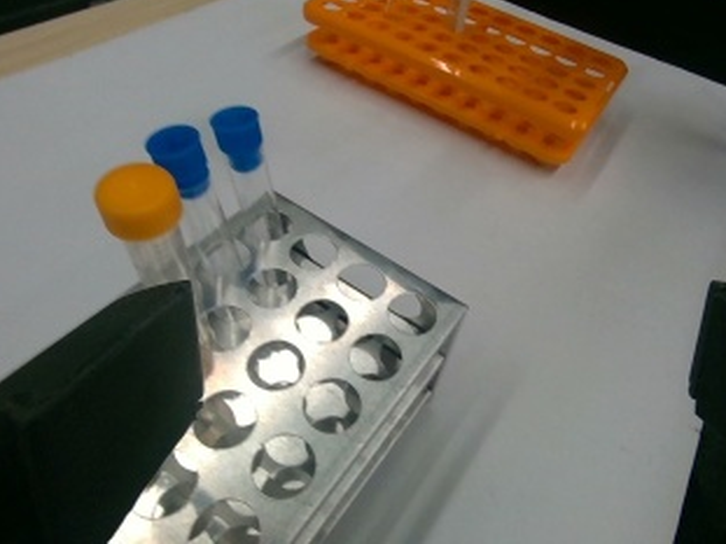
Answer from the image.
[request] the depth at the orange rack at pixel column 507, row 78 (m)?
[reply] 0.366 metres
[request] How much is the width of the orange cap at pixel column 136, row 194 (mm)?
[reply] 19 millimetres
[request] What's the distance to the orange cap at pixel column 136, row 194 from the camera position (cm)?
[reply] 13.6 centimetres
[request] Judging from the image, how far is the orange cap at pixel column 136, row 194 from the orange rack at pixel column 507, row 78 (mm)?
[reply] 298 millimetres
